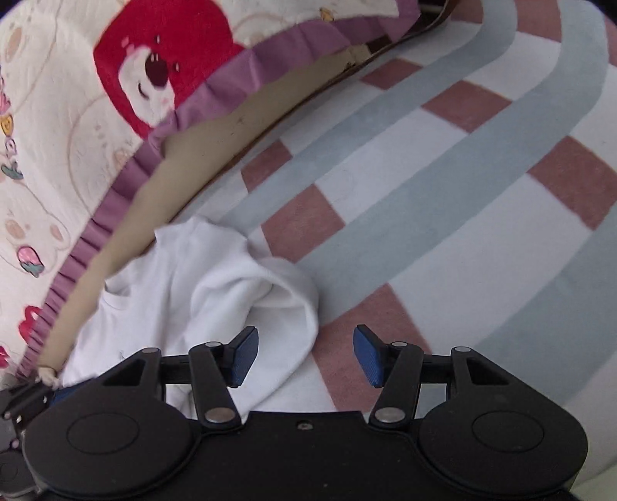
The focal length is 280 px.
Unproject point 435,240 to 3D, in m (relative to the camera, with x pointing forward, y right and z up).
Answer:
(0.179, 0.089, 0.018)

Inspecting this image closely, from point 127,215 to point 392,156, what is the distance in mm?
394

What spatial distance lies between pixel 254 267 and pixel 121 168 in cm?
30.2

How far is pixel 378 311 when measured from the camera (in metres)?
0.181

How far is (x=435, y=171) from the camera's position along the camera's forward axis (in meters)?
0.201

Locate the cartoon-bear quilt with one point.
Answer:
(77, 116)

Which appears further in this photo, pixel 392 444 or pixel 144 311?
pixel 144 311

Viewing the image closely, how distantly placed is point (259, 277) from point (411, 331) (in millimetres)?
109

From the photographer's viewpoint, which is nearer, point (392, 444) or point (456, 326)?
point (392, 444)

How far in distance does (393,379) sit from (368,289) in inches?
4.84

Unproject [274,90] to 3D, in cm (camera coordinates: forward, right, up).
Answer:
(34.8, -4.1, 24.9)

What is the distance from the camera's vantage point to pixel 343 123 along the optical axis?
294 millimetres

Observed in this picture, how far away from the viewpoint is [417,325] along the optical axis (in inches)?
6.41

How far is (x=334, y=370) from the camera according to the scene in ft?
0.589

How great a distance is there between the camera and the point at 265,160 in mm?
347

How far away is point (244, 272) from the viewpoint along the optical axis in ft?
0.669

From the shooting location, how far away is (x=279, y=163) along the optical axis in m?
0.325
